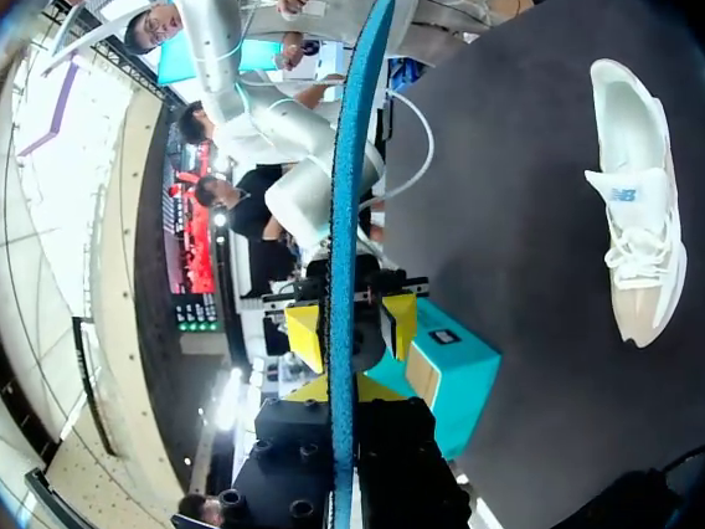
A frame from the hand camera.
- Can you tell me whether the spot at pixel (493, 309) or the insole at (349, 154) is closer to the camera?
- The insole at (349, 154).
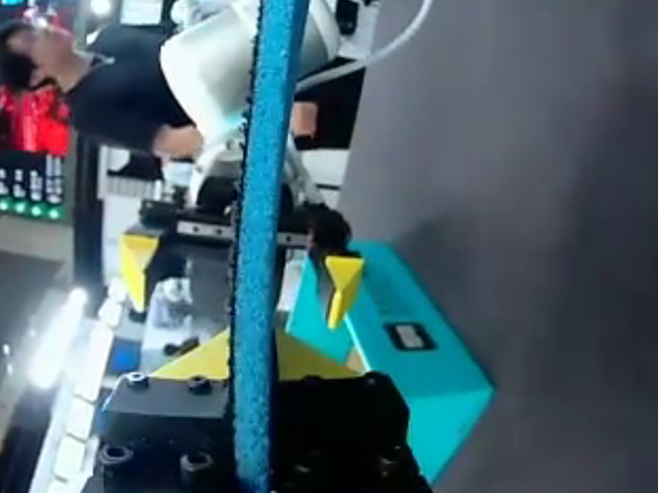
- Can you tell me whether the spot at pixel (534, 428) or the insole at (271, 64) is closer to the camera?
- The insole at (271, 64).
